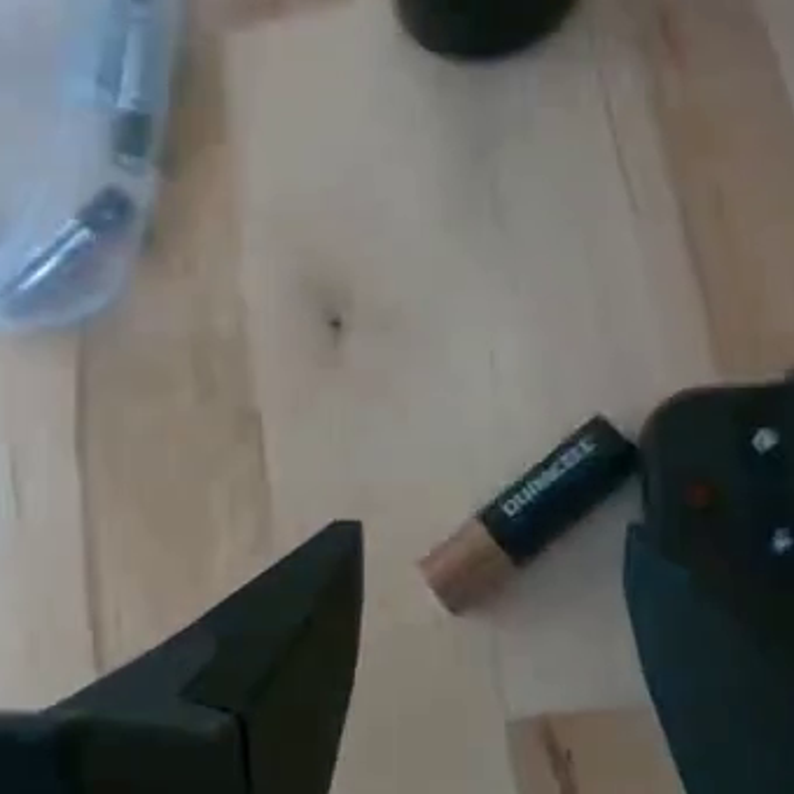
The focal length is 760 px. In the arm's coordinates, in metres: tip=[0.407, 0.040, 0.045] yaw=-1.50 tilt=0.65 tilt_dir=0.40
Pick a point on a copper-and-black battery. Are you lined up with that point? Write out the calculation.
Copper-and-black battery: at (528, 510)
Where the gripper would land if it went straight down: (530, 567)
Offset right in the image ≈ 0.001 m
Offset up in the image ≈ 0.010 m
Image right, in the arm's axes = (cos(yaw), sin(yaw)) = (cos(-1.50), sin(-1.50)) = (0.071, -0.997)
Image up, in the arm's axes = (-sin(yaw), cos(yaw)) = (0.997, 0.071)
Move = offset right × image right + offset up × image up = 0.001 × (0.071, -0.997) + 0.010 × (0.997, 0.071) = (0.010, 0.000) m
Goal = tip + move = (0.407, 0.040) + (0.010, 0.000) = (0.417, 0.040) m
Length of the move = √(0.010² + 0.000²) = 0.010 m
Lined up (within 0.02 m)? 0.010 < 0.02, so yes
